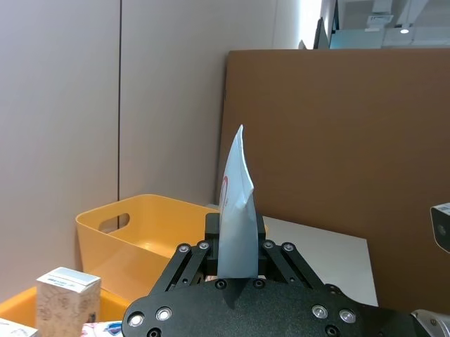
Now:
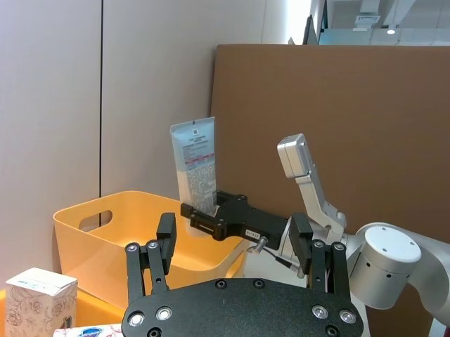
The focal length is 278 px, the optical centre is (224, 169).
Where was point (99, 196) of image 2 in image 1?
[117, 200]
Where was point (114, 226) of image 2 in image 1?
[132, 228]
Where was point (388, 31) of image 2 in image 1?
[401, 31]
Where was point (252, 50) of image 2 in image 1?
[263, 56]
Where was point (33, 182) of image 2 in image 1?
[58, 187]
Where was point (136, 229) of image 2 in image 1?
[152, 231]
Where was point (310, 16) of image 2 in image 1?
[321, 18]
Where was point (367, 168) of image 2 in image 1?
[379, 171]
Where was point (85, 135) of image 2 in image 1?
[104, 141]
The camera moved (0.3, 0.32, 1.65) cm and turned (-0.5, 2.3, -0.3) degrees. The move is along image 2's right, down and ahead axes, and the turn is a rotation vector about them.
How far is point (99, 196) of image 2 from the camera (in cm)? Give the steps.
Same point in image 1: (117, 200)
Lens distortion: small
Without the rotation = (117, 200) rotated by (0.5, -2.3, 0.3) degrees = (104, 197)
Parallax in x = 104 - 99 = 5 px, too small to triangulate
Estimated depth ≈ 53.6 cm
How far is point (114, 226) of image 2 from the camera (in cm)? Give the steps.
Same point in image 1: (132, 228)
Lens distortion: small
Without the rotation = (132, 228) rotated by (0.5, -2.3, 0.3) degrees = (119, 226)
Parallax in x = 119 - 114 = 5 px, too small to triangulate
Estimated depth ≈ 57.3 cm
